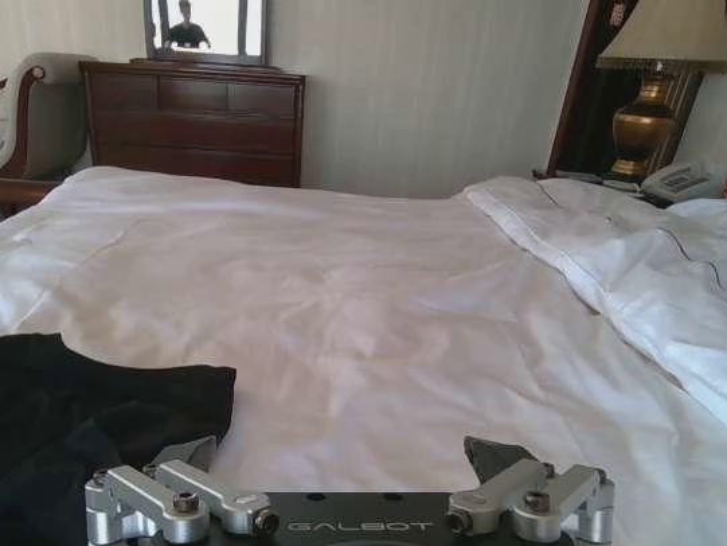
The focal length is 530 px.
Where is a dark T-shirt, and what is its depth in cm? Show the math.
Pixel: (190, 34)
Edges: (169, 35), (204, 35)
Span in the image = 204 − 169 = 35 px
Physical span ≈ 20.0 cm
Distance from the camera = focal length × physical span ÷ span in the image = 530 × 20.0 ÷ 35 = 302.9 cm
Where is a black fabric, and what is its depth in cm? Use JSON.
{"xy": [7, 422], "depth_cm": 46.3}
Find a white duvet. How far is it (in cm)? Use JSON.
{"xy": [386, 328], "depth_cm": 69.3}
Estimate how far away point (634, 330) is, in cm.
72.3
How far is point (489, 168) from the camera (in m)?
3.36
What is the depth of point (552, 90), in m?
3.16
